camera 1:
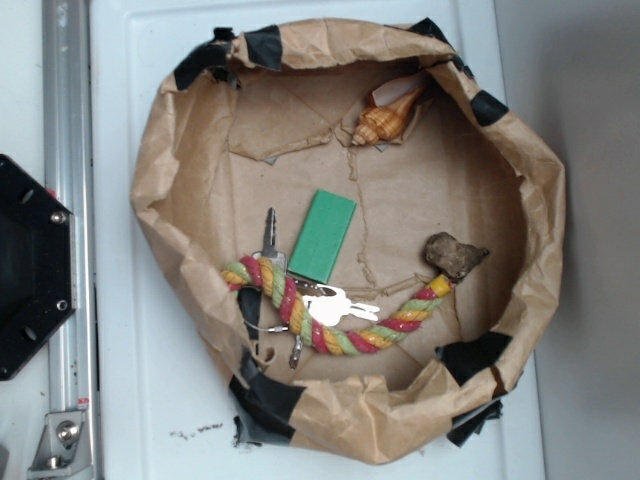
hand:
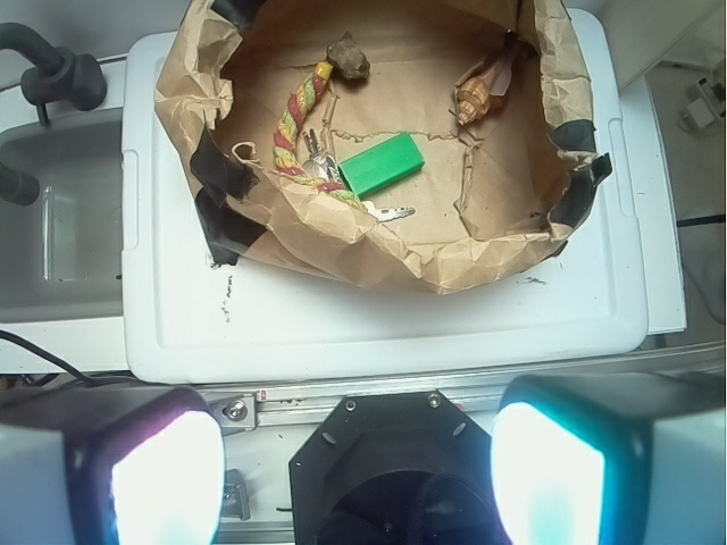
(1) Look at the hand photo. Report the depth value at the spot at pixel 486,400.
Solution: 28.1 cm
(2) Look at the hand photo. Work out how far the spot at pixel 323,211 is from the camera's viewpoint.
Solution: 18.0 cm
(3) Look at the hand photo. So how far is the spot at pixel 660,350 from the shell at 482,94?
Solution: 24.7 cm
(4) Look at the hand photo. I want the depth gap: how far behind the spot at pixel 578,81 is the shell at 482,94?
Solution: 7.9 cm
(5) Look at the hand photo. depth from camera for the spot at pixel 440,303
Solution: 28.5 cm
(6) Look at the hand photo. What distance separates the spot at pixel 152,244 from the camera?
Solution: 29.0 cm
